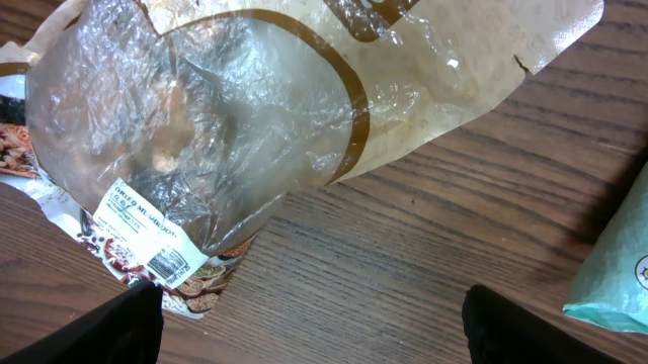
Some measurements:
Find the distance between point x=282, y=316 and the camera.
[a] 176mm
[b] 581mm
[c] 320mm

a

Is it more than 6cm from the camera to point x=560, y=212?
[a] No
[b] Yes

b

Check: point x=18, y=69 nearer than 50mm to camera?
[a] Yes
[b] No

b

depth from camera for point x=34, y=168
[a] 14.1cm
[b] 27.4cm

a

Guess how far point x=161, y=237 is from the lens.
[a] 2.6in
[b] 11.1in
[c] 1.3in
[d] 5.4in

d

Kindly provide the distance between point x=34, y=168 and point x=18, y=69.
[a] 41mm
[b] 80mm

a

